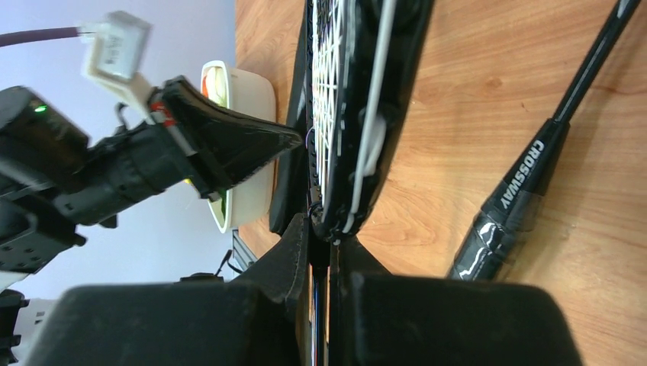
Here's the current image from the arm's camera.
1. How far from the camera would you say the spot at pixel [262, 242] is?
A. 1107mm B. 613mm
B. 613mm
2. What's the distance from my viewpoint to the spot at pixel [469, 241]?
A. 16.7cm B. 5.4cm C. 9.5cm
A. 16.7cm
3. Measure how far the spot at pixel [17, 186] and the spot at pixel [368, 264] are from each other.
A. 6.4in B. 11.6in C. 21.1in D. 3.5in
B. 11.6in
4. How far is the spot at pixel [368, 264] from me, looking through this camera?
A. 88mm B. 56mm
A. 88mm
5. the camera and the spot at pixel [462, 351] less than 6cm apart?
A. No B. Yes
B. Yes
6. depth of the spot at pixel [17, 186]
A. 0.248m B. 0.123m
A. 0.248m
